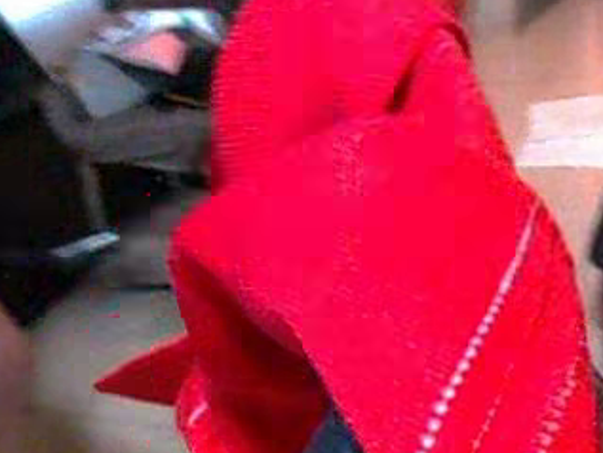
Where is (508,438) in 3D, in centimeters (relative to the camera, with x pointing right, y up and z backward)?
(1.6, -1.7, -5.8)

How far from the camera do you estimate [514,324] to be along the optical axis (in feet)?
0.207

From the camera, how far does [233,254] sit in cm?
8.1

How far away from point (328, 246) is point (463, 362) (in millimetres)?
18

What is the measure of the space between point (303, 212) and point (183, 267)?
0.087ft

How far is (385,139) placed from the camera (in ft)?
0.269

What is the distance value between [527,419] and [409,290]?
0.015 metres

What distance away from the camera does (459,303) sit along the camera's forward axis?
0.063 m

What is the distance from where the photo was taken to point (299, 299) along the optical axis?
0.071 meters

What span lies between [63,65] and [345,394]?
0.319 metres

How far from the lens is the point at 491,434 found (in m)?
0.058

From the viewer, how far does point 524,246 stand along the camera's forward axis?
7.0 cm

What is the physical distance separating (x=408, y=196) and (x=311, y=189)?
0.012m

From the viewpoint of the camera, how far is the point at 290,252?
0.245 ft

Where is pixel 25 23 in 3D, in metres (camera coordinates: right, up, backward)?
(-0.112, 0.082, -0.335)

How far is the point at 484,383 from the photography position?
0.059m

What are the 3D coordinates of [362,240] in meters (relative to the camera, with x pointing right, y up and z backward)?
(0.006, -0.001, -0.070)
